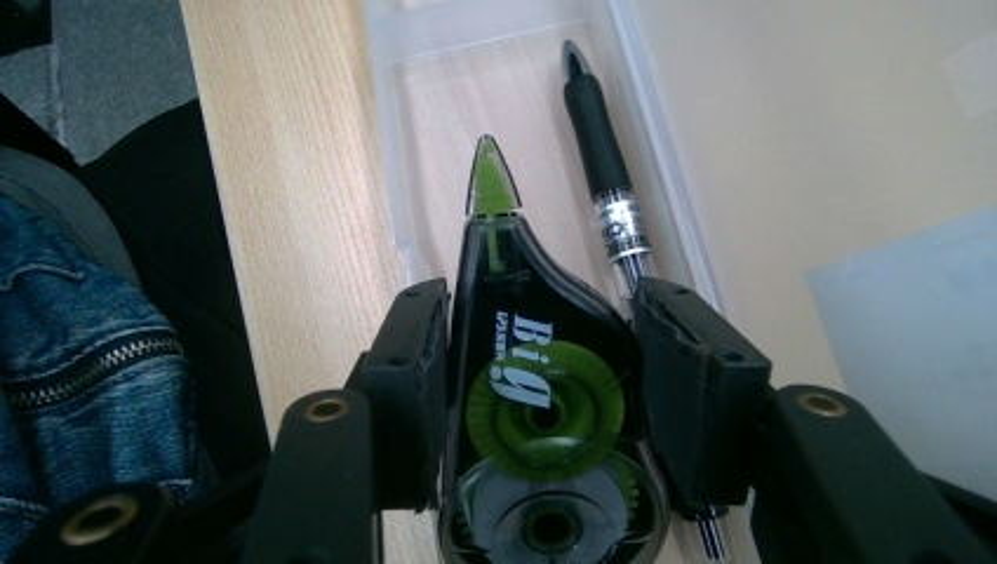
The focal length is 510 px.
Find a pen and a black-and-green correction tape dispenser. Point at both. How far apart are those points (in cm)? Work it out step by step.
Pen: pixel (617, 212), depth ≈ 14.0 cm
Black-and-green correction tape dispenser: pixel (551, 487), depth ≈ 8.6 cm
Difference in the image plane ≈ 5.9 cm
Depth difference = 14.0 - 8.6 = 5.4 cm
Distance = √(difference in the image plane² + depth difference²) = √(5.9² + 5.4²) = 8.0 cm
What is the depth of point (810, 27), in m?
0.162
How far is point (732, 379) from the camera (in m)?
0.068
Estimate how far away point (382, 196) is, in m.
0.159
